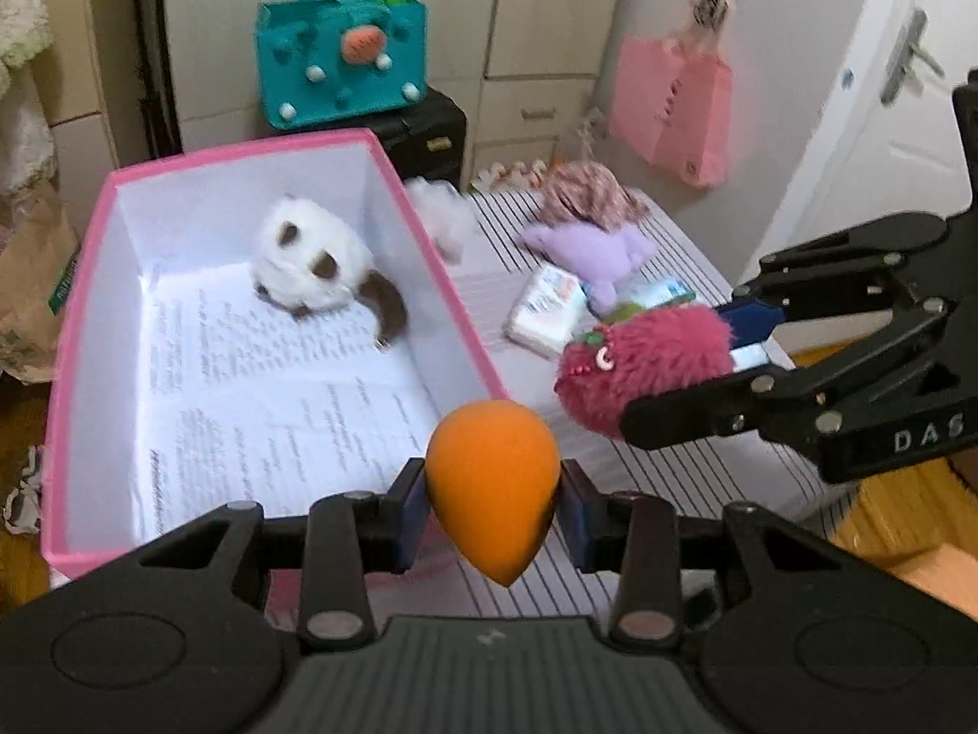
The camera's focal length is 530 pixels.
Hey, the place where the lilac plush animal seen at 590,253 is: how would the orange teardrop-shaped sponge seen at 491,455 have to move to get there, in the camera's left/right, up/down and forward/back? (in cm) 8.4 cm to the right / 10.4 cm up / 29.5 cm forward
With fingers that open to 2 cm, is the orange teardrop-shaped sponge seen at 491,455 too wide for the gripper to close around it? yes
